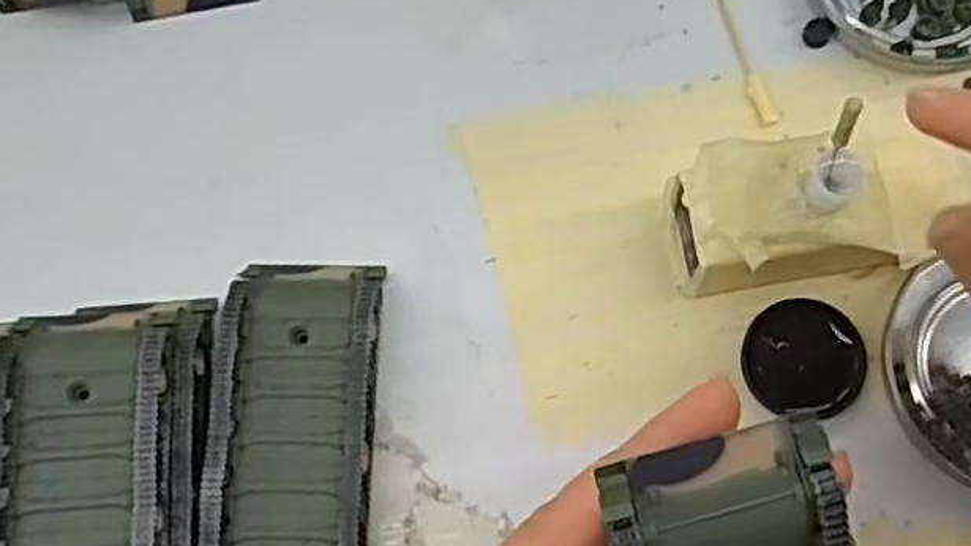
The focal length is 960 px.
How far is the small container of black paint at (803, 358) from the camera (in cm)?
28.6
